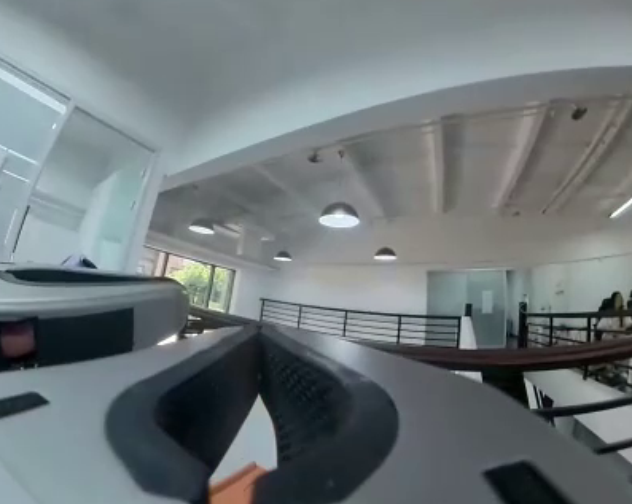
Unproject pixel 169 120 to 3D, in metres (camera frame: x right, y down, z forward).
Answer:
(-1.532, -1.387, 1.979)

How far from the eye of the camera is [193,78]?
2182 millimetres

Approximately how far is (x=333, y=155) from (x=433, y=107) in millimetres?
3081

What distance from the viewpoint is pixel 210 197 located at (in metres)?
5.346

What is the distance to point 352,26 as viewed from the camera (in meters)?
1.363

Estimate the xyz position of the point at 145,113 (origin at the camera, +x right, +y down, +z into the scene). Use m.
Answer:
(-1.679, -1.360, 1.745)

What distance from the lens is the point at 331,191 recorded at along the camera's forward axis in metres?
5.303

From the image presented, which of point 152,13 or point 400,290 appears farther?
point 400,290

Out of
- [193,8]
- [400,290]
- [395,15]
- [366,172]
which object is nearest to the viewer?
[395,15]

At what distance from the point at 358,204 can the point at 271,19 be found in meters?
4.547

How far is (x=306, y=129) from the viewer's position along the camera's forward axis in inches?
54.35

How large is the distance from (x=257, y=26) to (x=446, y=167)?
414.8cm

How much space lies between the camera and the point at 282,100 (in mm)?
1530

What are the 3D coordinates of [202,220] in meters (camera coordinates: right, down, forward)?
(-2.160, -0.572, 4.232)

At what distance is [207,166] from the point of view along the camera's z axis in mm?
1831

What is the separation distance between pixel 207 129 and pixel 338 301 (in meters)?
6.105

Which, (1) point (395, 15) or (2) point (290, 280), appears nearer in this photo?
(1) point (395, 15)

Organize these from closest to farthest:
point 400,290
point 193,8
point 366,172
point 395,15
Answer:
point 395,15, point 193,8, point 366,172, point 400,290

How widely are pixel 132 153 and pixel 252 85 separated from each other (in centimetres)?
134.2

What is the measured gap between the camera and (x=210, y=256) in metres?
6.033

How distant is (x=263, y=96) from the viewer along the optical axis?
1.650 m

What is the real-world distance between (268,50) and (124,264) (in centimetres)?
249.3
